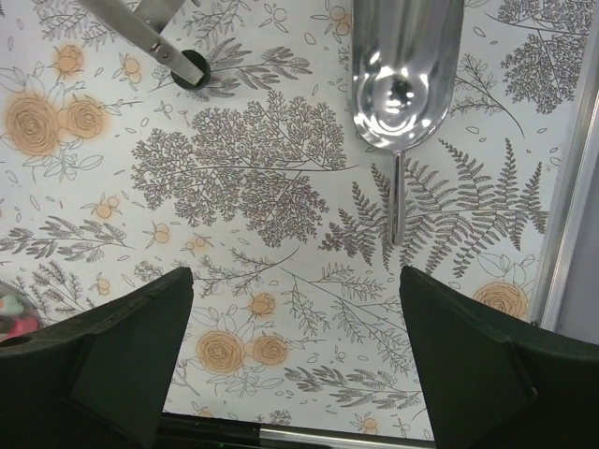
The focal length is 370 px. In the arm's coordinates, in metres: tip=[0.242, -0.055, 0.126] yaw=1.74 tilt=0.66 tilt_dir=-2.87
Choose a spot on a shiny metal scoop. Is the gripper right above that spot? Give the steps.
Shiny metal scoop: pixel (404, 39)
Spot straight below the gripper: (311, 219)
Error right in the picture ≈ 0.056 m
Error up in the picture ≈ 0.116 m
Picture right, in the arm's axes = (cos(yaw), sin(yaw)) = (cos(1.74), sin(1.74)) = (-0.168, 0.986)
Picture up, in the arm's axes = (-sin(yaw), cos(yaw)) = (-0.986, -0.168)
Move = error right × picture right + error up × picture up = 0.056 × (-0.168, 0.986) + 0.116 × (-0.986, -0.168) = (-0.124, 0.036) m
New position = tip + move = (0.242, -0.055) + (-0.124, 0.036) = (0.118, -0.019) m
Length of the move = √((-0.124)² + 0.036²) = 0.129 m
Lined up (within 0.02 m)? 0.129 ≥ 0.02, so no
